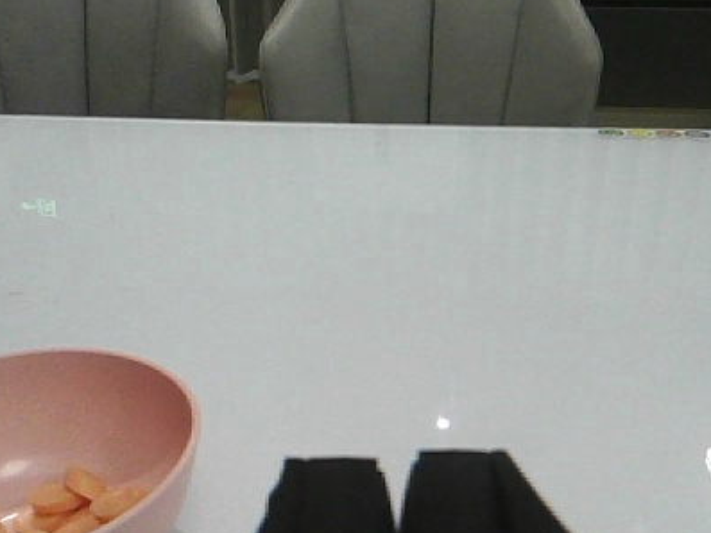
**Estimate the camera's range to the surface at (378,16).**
129.6cm.

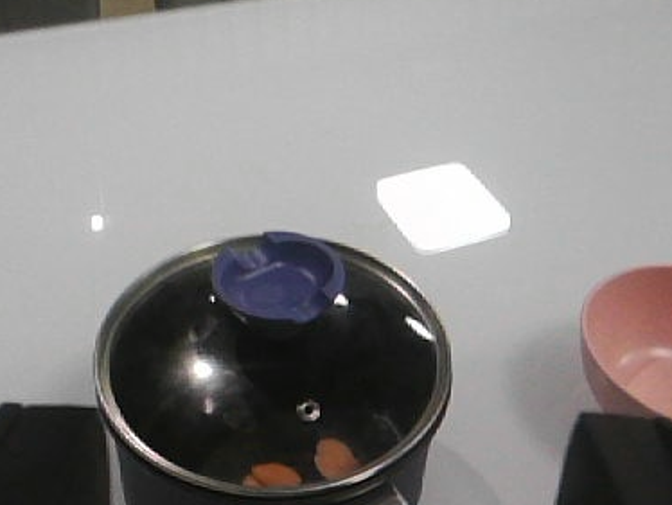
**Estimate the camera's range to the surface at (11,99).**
76.6cm.

